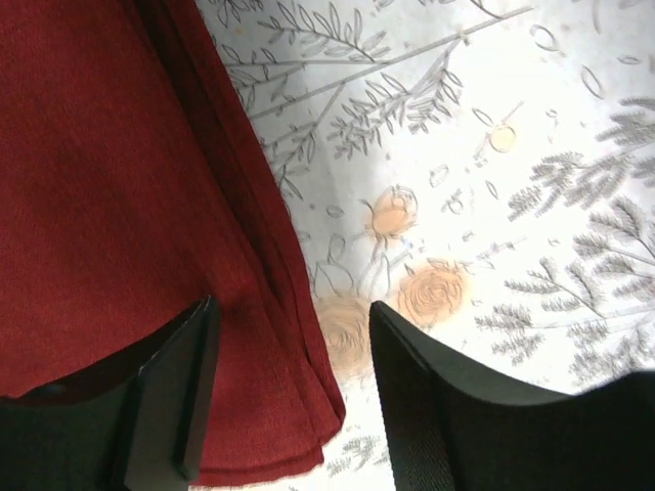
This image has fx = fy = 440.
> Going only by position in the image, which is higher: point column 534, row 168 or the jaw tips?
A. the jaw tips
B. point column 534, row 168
B
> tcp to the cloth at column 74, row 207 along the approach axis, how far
2.0 cm
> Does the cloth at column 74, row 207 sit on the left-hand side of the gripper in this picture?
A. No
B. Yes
B
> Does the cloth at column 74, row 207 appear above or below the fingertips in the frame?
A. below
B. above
B
